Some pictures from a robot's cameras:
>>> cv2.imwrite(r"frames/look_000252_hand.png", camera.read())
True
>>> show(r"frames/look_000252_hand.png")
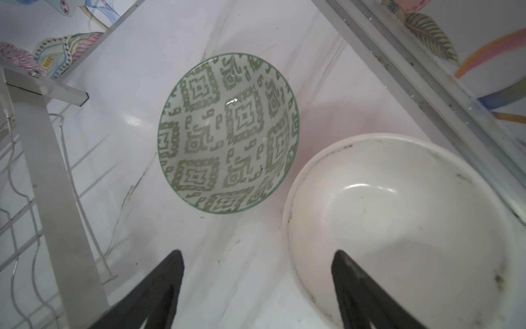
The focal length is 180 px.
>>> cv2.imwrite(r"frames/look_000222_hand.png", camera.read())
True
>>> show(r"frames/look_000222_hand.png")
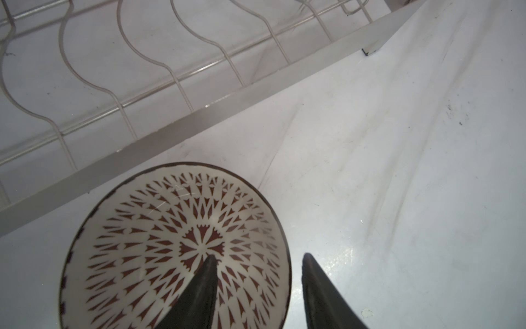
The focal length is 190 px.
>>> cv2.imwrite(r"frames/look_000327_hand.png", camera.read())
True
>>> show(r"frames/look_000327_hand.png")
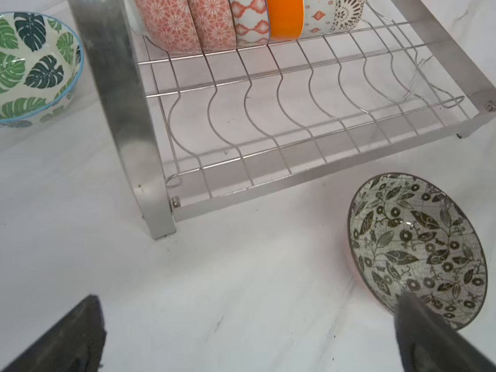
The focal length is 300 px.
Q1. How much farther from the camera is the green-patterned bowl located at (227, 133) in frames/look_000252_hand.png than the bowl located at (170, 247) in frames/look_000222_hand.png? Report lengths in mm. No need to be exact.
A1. 57 mm

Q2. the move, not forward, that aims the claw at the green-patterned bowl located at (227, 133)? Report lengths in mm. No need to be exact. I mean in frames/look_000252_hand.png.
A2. left 32 mm and up 23 mm

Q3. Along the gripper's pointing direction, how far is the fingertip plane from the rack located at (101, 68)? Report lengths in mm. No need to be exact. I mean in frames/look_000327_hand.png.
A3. 67 mm

